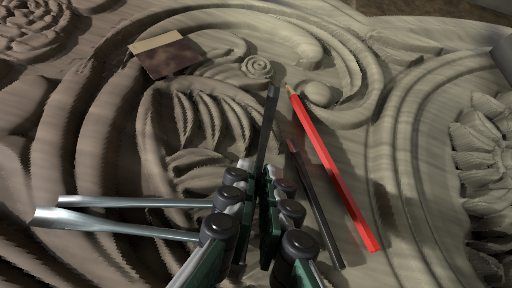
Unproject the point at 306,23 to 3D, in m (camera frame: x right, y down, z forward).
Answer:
(0.061, -0.146, 0.274)

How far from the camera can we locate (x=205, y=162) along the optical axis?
0.18 meters

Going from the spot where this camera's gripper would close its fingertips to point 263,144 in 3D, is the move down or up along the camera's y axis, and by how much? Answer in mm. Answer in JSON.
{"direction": "up", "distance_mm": 28}

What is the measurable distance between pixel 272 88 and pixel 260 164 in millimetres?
79

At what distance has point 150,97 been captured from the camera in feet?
0.63

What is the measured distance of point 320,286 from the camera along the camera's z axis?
7.2 cm

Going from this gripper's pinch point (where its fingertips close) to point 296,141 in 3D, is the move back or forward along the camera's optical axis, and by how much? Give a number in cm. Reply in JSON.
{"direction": "forward", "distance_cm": 6.0}

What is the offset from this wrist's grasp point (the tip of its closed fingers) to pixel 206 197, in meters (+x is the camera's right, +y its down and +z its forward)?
(-0.038, 0.012, 0.025)

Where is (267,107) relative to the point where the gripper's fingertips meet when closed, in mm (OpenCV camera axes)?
(9, -60, 51)

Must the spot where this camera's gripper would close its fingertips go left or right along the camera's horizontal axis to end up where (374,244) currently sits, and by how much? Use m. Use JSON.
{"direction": "right", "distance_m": 0.086}

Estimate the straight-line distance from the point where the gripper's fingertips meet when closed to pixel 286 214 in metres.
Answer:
0.04

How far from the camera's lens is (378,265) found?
170 mm

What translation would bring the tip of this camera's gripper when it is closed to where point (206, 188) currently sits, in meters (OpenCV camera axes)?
(-0.038, 0.005, 0.022)

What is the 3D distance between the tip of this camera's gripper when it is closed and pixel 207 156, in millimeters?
53

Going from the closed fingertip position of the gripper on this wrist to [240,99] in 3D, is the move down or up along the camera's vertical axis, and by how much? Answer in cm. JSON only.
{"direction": "up", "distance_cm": 6.9}

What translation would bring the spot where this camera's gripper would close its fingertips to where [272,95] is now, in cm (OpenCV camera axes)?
(1.4, -7.3, 6.0)

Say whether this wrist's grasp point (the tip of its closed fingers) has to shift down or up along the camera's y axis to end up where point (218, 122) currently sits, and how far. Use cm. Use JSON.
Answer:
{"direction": "up", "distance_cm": 4.7}

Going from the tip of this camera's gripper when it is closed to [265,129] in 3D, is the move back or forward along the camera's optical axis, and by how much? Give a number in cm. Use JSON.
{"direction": "forward", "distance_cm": 4.0}
